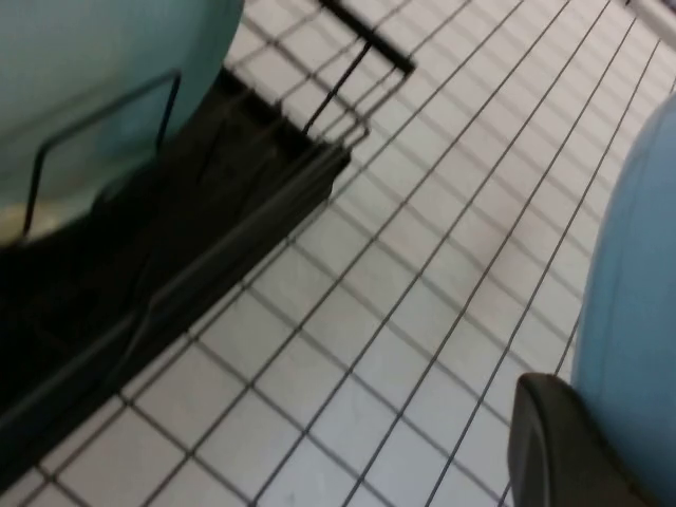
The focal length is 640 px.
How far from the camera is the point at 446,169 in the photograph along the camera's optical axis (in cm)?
60.5

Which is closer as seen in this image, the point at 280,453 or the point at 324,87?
the point at 280,453

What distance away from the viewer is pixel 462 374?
0.487 meters

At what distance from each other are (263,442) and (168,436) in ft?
0.191

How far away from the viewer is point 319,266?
1.592 feet

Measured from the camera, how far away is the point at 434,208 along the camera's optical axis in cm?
56.8

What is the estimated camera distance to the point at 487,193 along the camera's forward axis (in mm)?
616

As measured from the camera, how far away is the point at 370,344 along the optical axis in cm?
47.0

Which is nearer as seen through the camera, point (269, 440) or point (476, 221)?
point (269, 440)

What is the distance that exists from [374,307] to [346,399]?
0.262 ft

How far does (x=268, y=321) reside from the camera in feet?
1.457

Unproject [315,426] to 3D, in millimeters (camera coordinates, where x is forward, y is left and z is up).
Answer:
(420, 16, -109)

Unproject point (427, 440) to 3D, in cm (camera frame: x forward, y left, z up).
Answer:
(44.8, -6.0, -12.6)

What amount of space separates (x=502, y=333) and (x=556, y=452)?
1.493 feet

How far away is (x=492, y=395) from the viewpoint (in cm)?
49.4

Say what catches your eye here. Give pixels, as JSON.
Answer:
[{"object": "plate", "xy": [639, 286]}]

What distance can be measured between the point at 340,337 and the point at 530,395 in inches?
14.20
